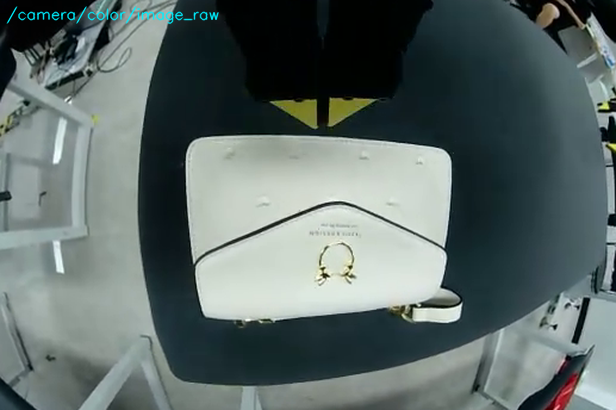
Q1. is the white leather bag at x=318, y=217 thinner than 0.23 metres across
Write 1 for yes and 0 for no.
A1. 1

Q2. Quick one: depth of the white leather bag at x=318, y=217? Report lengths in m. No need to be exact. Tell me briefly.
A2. In camera coordinates, the white leather bag at x=318, y=217 has a depth of 0.16 metres.

